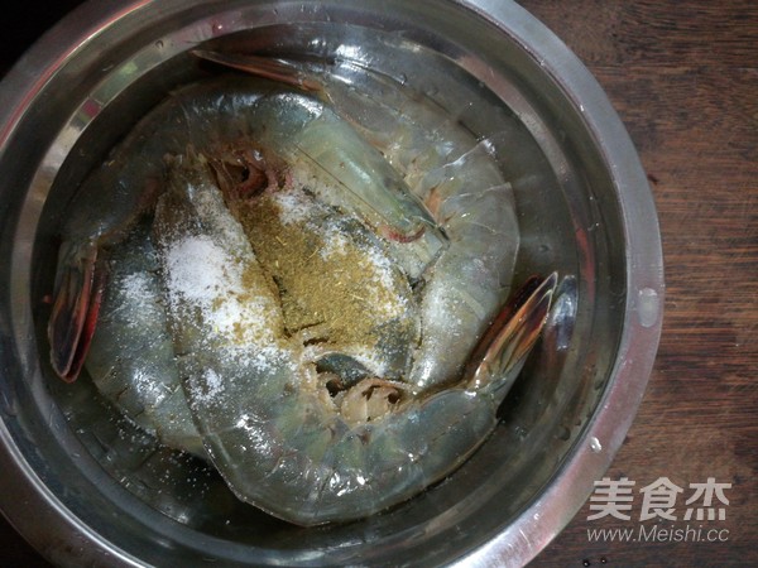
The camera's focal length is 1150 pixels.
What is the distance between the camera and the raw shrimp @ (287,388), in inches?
roughly 13.1 inches

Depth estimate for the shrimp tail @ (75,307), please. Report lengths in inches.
roughly 12.7 inches

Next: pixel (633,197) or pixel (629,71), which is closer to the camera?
pixel (633,197)

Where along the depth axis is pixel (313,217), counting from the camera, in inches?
roughly 13.1 inches

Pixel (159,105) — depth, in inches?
roughly 13.2 inches

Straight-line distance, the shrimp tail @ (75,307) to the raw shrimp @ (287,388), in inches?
roughly 2.5 inches

